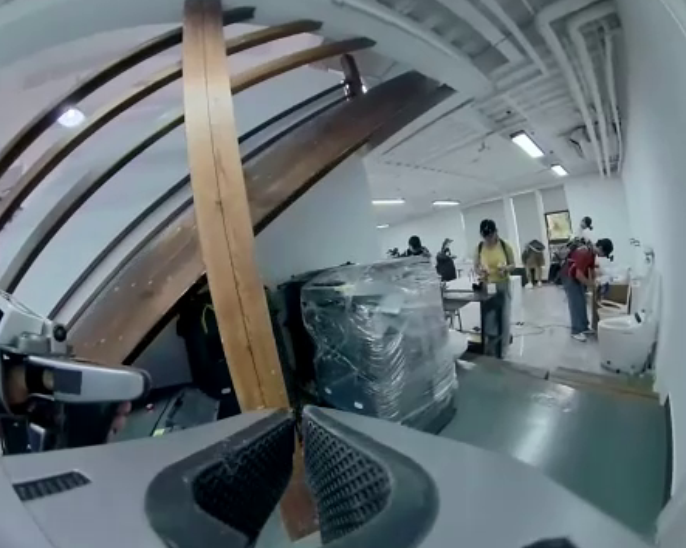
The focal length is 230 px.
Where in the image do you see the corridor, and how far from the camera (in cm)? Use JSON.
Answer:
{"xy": [490, 273], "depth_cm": 247.2}

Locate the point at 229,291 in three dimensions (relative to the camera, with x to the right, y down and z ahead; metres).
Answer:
(-0.314, 0.048, 0.601)

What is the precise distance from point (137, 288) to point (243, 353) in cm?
42.2

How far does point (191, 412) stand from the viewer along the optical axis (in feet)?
2.188

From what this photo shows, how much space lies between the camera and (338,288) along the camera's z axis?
3.397 feet

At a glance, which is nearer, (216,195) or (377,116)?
(216,195)

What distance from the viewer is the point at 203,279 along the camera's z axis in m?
0.720

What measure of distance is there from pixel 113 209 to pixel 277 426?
2321 mm

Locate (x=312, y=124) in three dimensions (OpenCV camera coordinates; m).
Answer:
(-0.117, -0.668, 0.950)

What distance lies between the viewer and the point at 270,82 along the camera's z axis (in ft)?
7.074

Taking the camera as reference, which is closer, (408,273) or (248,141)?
(408,273)

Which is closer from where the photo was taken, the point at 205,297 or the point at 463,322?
the point at 205,297

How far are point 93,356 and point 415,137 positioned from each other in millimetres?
3242

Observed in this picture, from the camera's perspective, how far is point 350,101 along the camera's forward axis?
1074 mm

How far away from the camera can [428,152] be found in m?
3.372

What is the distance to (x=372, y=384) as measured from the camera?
107.0cm

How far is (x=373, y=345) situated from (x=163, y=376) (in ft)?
4.878

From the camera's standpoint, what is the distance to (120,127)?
0.484 meters
